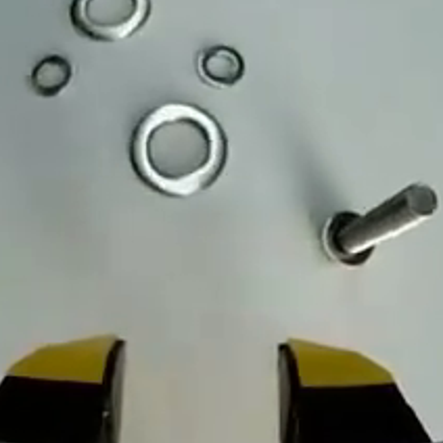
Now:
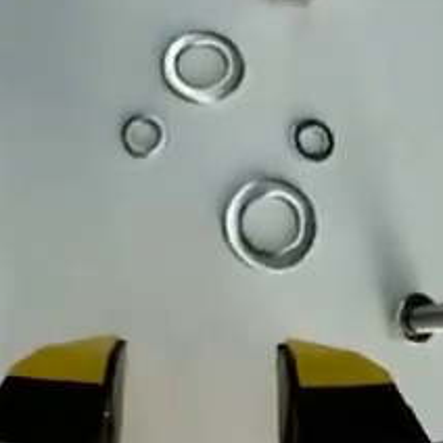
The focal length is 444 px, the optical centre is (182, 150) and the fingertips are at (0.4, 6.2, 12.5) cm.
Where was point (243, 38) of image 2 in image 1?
out of view
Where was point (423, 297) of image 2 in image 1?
[350, 214]
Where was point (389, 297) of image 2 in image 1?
[311, 213]
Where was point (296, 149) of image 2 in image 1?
[205, 74]
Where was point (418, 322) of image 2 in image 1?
[348, 240]
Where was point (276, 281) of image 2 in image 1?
[191, 206]
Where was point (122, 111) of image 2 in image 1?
[33, 56]
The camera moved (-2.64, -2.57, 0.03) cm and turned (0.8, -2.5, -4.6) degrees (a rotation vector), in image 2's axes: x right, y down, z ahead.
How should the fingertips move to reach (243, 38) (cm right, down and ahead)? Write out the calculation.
Match in image 1: out of view, so can't triangulate
Depth by eye ≈ 19.2 cm
Right of the camera ≈ 2.7 cm
Down from the camera ≈ -5.0 cm
Offset = (right, down, depth) - fingertips = (2.7, -5.0, 19.2) - (0.4, 6.2, 12.5) = (2.3, -11.2, 6.7) cm
Would closing now pinch that exact spot? no
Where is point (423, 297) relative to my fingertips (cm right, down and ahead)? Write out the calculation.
Match in image 1: (350, 214)
Lens distortion: too large to triangulate
Depth by eye ≈ 14.2 cm
Right of the camera ≈ 9.0 cm
Down from the camera ≈ 5.5 cm
Offset = (right, down, depth) - fingertips = (9.0, 5.5, 14.2) - (0.4, 6.2, 12.5) = (8.6, -0.7, 1.7) cm
Would closing now pinch that exact spot? no
